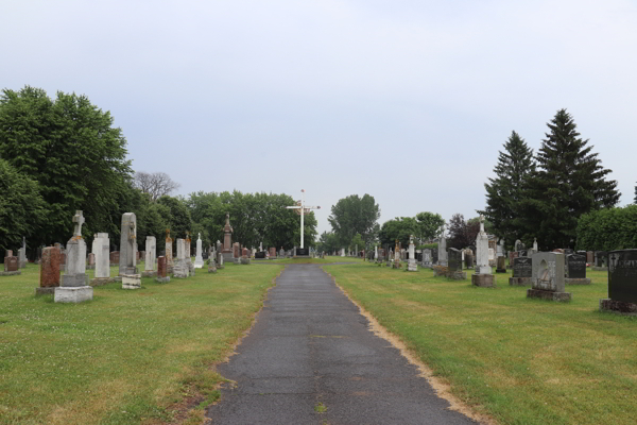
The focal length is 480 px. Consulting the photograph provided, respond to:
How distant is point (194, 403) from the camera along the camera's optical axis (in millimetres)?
5465

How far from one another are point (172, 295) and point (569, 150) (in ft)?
154

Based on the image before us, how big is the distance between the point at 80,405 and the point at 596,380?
6155mm

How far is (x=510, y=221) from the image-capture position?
52438 mm

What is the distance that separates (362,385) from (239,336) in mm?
3968

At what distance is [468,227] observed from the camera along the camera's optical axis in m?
68.0

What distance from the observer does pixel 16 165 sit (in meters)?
34.0

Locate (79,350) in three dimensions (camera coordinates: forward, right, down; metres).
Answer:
(7.46, -3.70, 2.12)

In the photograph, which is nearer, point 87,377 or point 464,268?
point 87,377

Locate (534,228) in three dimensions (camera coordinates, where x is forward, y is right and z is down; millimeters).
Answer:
(49250, 22011, 1676)

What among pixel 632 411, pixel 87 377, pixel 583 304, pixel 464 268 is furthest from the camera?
pixel 464 268

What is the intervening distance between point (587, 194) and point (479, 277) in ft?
111

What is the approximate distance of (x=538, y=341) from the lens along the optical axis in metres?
8.55

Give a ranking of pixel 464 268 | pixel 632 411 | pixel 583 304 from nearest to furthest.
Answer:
1. pixel 632 411
2. pixel 583 304
3. pixel 464 268

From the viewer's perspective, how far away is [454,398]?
18.7 feet

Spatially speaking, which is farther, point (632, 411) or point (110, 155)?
point (110, 155)

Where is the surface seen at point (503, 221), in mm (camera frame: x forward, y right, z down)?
(57156, 21904, 1067)

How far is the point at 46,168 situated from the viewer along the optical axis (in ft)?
114

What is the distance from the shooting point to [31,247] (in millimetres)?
38031

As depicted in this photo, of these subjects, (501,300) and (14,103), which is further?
(14,103)

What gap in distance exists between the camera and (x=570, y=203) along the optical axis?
1919 inches

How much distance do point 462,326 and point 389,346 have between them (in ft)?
7.93

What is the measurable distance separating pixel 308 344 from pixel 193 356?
219cm
